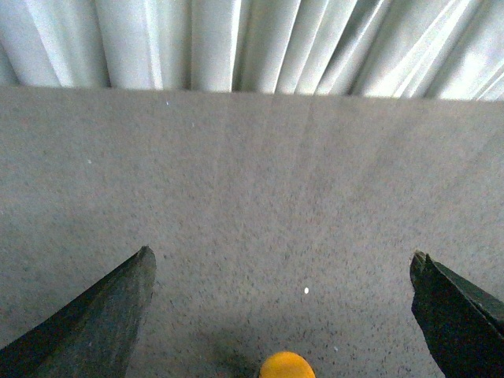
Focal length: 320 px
fingertip distance (the yellow button): 142 millimetres
